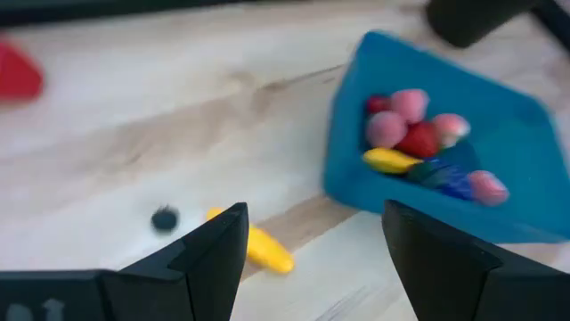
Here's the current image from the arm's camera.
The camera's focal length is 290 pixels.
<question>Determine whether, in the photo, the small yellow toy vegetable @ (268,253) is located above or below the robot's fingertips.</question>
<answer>Below.</answer>
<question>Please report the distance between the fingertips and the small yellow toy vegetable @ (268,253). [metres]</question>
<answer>Approx. 0.079 metres.</answer>
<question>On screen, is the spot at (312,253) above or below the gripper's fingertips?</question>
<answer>Below.</answer>
